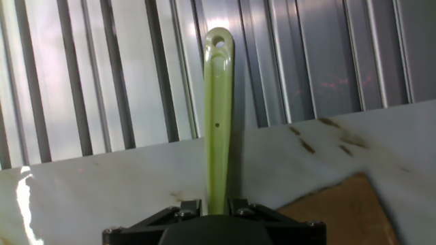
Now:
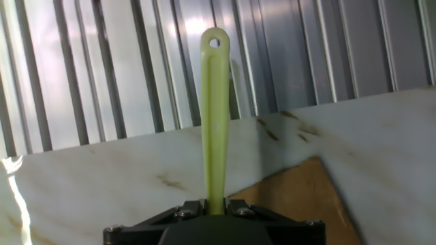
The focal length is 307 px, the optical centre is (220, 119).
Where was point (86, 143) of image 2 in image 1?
[90, 154]
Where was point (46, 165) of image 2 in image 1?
[44, 178]
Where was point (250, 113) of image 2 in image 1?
[281, 120]
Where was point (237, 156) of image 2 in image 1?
[265, 171]
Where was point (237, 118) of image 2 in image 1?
[265, 125]
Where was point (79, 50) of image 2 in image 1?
[83, 46]
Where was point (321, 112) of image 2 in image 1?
[367, 119]
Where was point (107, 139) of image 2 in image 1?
[114, 150]
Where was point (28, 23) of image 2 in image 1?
[27, 15]
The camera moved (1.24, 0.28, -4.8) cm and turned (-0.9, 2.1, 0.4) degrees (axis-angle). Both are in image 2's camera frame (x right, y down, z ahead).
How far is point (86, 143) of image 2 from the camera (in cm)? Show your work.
Same point in image 1: (90, 154)
Lens distortion: small
With the camera's turn undone = (90, 154) rotated by (0.9, -2.1, -0.4) degrees = (77, 151)
Parallax in x = 77 - 86 = -9 px, too small to triangulate
Depth by eye: about 32.3 cm
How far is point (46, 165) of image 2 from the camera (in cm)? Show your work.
Same point in image 1: (44, 178)
Lens distortion: small
With the camera's turn undone = (44, 178) rotated by (0.9, -2.1, -0.4) degrees = (30, 176)
Parallax in x = 30 - 46 = -16 px
Pixels from centre = 30 - 220 = -190 px
Depth = (focal length * move right - pixels from centre * move ahead) / parallax = (307 * 1.24 - (-190) * (-4.8)) / (-16) = (380.68 - 912) / (-16) = -531.32 / (-16) = 33.2 cm
